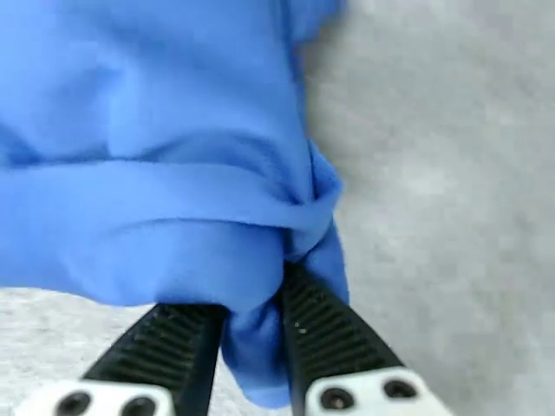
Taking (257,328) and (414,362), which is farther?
(414,362)

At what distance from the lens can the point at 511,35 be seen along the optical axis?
18.6 cm

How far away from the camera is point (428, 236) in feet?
0.72

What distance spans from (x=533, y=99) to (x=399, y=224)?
0.294ft

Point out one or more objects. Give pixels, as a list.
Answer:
- blue shirt (155, 130)

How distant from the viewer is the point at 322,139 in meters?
0.20

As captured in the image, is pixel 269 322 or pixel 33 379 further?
pixel 33 379

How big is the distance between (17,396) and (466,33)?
1.132 feet

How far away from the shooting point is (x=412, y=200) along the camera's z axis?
0.692 feet

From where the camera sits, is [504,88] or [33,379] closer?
[504,88]

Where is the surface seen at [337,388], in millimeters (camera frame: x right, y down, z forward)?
(13, 36, 76)

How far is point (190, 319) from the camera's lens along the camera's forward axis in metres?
0.10

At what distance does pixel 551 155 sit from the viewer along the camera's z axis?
205 millimetres

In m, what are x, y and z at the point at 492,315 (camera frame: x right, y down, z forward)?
(0.134, 0.067, 0.237)

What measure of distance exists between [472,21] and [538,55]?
0.124ft

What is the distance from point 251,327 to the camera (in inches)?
4.40

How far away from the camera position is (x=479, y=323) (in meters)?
0.24

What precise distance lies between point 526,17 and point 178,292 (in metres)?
0.20
